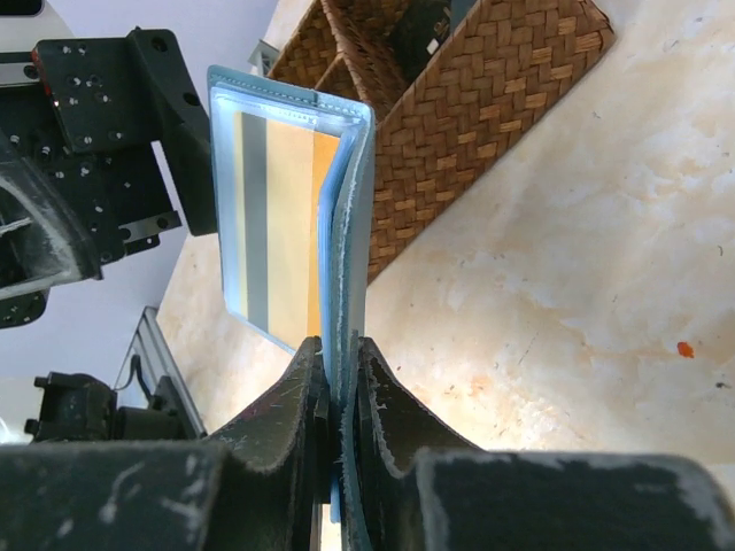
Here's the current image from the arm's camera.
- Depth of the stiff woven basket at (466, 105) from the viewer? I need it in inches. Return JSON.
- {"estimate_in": 10.3}
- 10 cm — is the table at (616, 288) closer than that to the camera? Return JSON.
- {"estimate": false}
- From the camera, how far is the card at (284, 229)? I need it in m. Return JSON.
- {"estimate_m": 0.176}
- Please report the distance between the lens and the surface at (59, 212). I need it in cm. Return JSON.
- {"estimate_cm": 15.4}
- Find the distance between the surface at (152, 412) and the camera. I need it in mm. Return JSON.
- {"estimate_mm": 537}
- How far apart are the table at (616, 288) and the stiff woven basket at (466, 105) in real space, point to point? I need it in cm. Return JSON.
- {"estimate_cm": 11.9}
